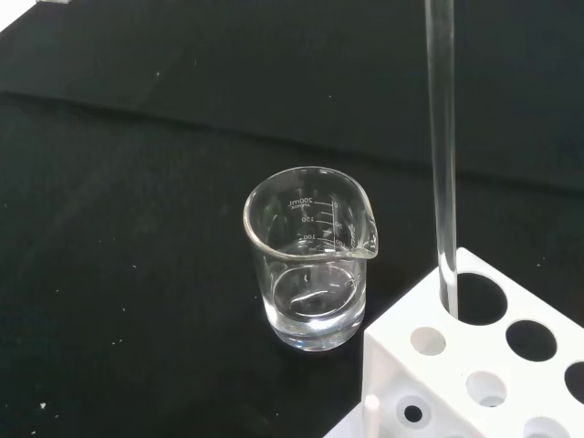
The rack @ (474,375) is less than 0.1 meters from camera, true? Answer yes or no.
No.
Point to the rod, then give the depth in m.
(442,156), 0.207 meters
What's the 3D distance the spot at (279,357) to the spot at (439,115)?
0.206 meters.
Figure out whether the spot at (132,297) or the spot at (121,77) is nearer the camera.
The spot at (132,297).
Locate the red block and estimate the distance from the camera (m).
Not in view.
